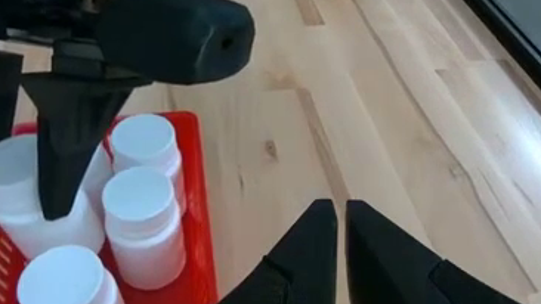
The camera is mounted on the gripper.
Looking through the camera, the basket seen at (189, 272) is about 299 mm away.
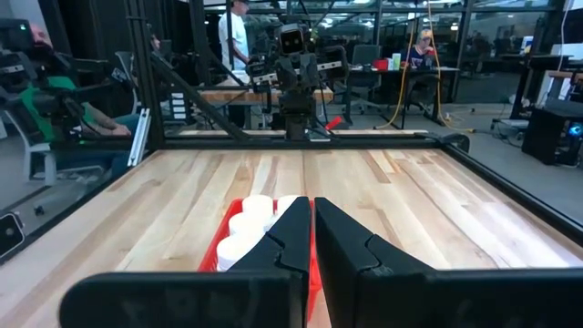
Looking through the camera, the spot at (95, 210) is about 479 mm away.
